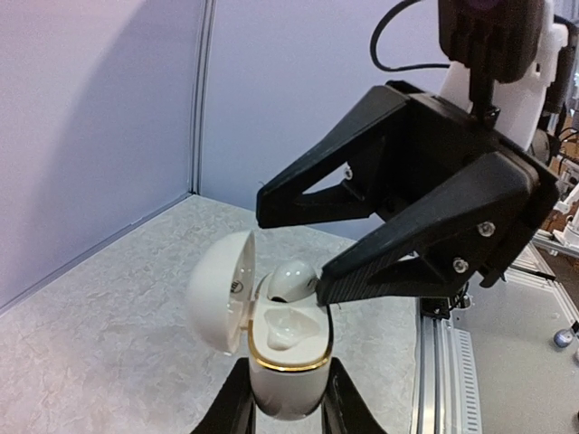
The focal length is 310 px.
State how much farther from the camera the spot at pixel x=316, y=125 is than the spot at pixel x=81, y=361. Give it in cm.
My estimate is 45.2 centimeters.
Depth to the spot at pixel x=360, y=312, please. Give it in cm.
Approximately 58.0 centimeters.
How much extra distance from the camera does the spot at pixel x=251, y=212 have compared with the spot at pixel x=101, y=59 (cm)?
That's about 39.3 centimeters.
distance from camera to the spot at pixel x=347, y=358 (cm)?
Around 47.0 centimeters.
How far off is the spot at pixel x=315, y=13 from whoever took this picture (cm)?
That's 70.1 centimeters.
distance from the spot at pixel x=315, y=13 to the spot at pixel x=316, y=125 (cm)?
Somewhere around 31.5 centimeters.
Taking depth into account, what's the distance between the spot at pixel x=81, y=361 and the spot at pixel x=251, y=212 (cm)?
I'd say 63.0 centimeters.
